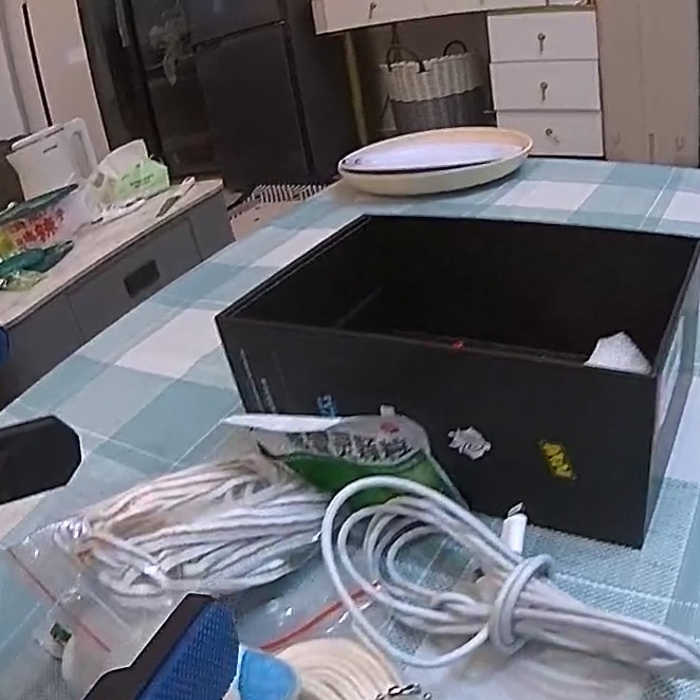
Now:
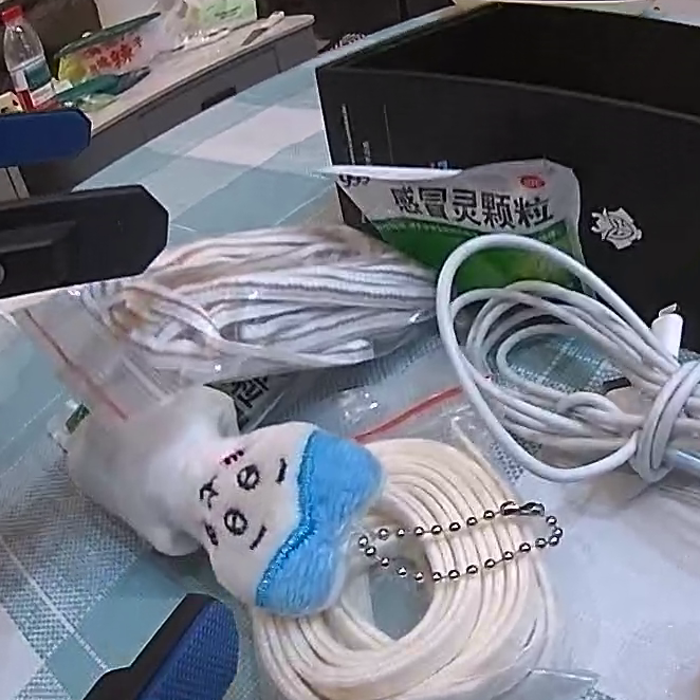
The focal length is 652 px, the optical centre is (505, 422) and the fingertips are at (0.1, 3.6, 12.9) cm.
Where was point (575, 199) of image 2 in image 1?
[424, 439]
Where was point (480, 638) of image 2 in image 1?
out of view
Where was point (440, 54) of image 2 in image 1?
[319, 285]
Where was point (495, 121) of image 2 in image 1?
[362, 365]
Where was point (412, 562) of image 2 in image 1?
out of view
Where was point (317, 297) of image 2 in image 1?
[237, 533]
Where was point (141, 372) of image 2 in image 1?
[111, 610]
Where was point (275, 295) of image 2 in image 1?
[204, 537]
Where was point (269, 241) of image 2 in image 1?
[195, 480]
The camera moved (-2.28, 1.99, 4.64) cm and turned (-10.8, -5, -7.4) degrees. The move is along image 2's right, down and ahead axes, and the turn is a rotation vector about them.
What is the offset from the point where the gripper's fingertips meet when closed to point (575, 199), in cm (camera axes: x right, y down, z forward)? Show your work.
Match in image 1: (424, 439)
Lens distortion: too large to triangulate
Depth ≈ 15.7 cm
Right of the camera ≈ 1.8 cm
Down from the camera ≈ -5.6 cm
Offset = (right, down, depth) - fingertips = (1.8, -5.6, 15.7) - (0.1, 3.6, 12.9) = (1.7, -9.2, 2.8) cm
Would closing now pinch that exact spot? no
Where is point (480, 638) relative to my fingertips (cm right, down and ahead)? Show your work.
Match in image 1: out of view, so can't triangulate
Depth ≈ 11.4 cm
Right of the camera = (x - centre x) * depth / focal length = (480 - 505) * 11.4 / 652 = -0.4 cm
Down from the camera = (y - centre y) * depth / focal length = (638 - 422) * 11.4 / 652 = 3.8 cm
Offset = (right, down, depth) - fingertips = (-0.4, 3.8, 11.4) - (0.1, 3.6, 12.9) = (-0.5, 0.2, -1.5) cm
Would closing now pinch that exact spot? yes
